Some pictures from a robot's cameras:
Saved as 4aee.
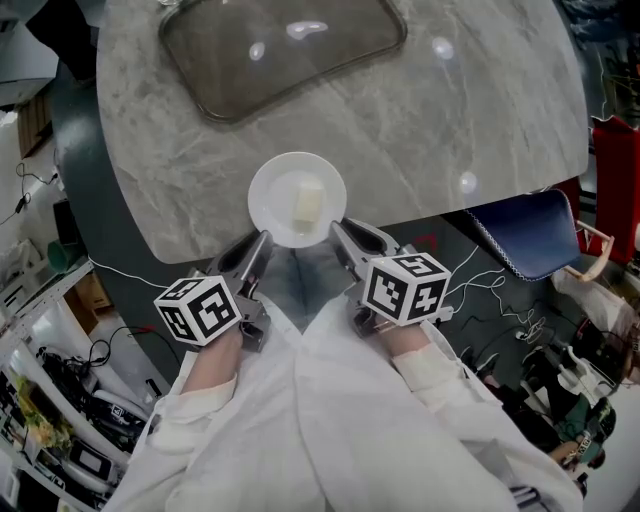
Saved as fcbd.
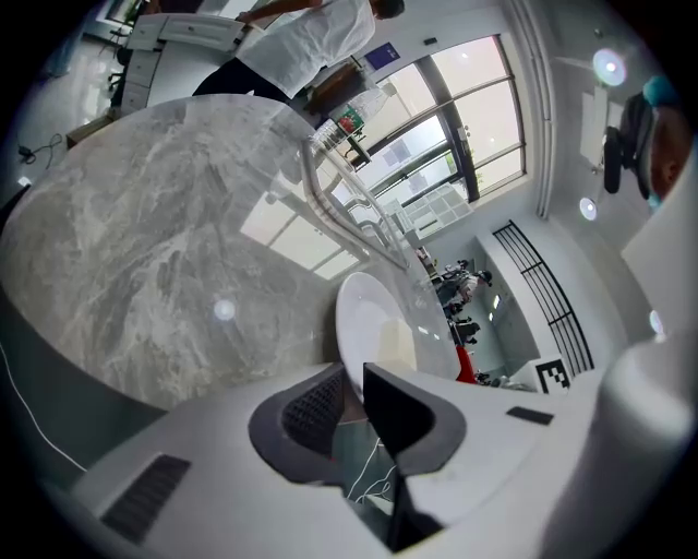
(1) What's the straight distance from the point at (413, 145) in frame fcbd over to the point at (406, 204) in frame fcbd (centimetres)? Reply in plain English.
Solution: Straight-line distance, the point at (413, 145) in frame fcbd to the point at (406, 204) in frame fcbd: 136.4 cm.
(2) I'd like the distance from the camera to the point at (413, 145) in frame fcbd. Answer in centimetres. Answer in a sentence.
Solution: From where the picture was taken, the point at (413, 145) in frame fcbd is about 267.8 cm away.
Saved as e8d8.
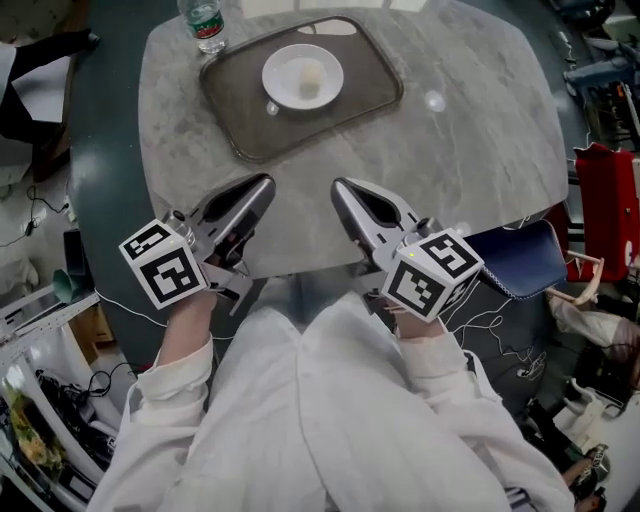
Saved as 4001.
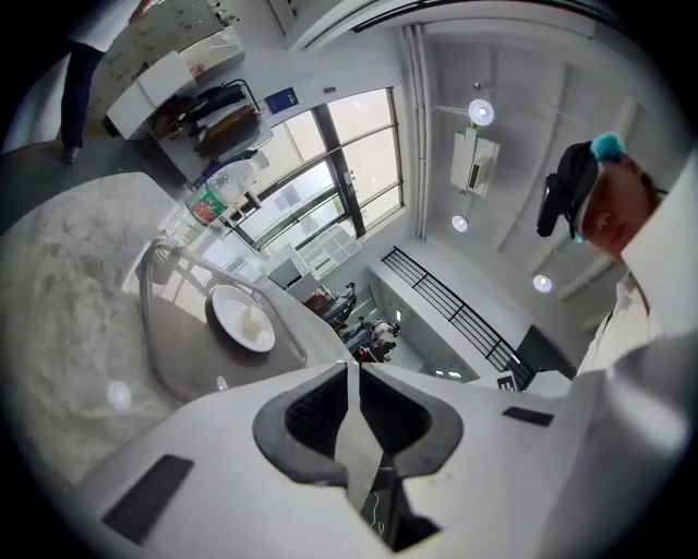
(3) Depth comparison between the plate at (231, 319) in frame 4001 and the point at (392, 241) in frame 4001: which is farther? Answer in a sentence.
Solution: As for the plate at (231, 319) in frame 4001 and the point at (392, 241) in frame 4001, the farther away is the point at (392, 241) in frame 4001.
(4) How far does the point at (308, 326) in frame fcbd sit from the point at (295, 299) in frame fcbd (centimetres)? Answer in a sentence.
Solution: The distance separating the point at (295, 299) in frame fcbd and the point at (308, 326) in frame fcbd is roughly 2.1 cm.
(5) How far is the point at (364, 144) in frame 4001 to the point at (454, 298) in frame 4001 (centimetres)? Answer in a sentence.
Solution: Going straight from the point at (364, 144) in frame 4001 to the point at (454, 298) in frame 4001 covers 496.6 cm.
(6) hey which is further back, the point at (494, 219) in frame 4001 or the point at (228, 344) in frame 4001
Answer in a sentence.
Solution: For the point at (494, 219) in frame 4001 versus the point at (228, 344) in frame 4001, the deeper object is the point at (494, 219) in frame 4001.
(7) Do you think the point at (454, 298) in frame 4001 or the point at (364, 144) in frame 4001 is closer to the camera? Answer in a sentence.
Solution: Looking at the point at (454, 298) in frame 4001 and the point at (364, 144) in frame 4001, what sits nearer the lens is the point at (364, 144) in frame 4001.
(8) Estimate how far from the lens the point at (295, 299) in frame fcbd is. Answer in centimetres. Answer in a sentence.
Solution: Measured from the camera, the point at (295, 299) in frame fcbd is 11.1 cm away.
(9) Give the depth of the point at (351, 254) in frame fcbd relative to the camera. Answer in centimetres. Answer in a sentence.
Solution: The depth of the point at (351, 254) in frame fcbd is 21.1 cm.
